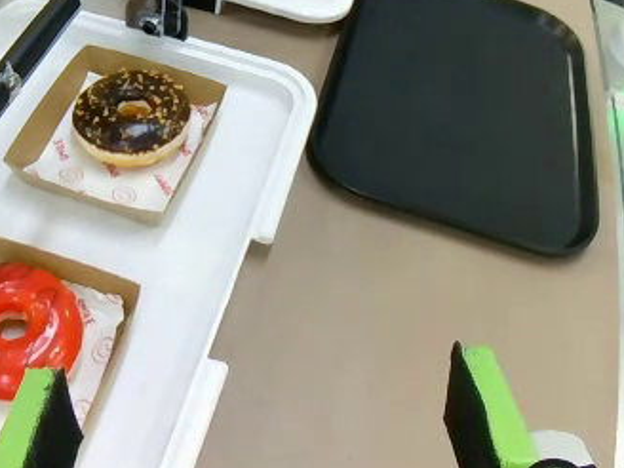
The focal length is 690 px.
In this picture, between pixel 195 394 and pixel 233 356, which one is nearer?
pixel 195 394

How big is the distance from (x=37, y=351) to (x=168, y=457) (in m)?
0.102

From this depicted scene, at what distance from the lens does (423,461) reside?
44.6cm

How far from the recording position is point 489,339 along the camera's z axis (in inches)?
20.05

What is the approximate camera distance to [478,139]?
622mm

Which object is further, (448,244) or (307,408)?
(448,244)

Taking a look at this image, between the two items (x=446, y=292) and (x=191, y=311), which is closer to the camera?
(x=191, y=311)

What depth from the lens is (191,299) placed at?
1.546 ft

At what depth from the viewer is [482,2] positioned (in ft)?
2.444

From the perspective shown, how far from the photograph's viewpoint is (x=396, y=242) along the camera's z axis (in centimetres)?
54.0

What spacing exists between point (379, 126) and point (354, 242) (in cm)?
12.7

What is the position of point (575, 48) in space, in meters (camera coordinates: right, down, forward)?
(0.303, -0.200, 0.724)

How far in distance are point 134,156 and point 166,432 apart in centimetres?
20.7

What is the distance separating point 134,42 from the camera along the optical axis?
1.890 feet

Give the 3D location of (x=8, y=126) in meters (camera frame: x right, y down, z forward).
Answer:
(-0.245, -0.085, 0.516)

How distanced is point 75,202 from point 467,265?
308 mm

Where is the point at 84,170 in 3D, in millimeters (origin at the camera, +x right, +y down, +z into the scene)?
(-173, -48, 504)

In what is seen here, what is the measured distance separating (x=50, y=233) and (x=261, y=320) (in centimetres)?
16.5

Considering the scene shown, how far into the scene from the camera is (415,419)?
0.462m

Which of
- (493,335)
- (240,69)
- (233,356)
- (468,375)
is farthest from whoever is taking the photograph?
(240,69)

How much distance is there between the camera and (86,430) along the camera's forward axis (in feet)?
1.303

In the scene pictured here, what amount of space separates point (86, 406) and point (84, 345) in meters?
0.040

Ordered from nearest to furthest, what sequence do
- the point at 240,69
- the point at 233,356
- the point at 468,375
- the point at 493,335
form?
1. the point at 468,375
2. the point at 233,356
3. the point at 493,335
4. the point at 240,69
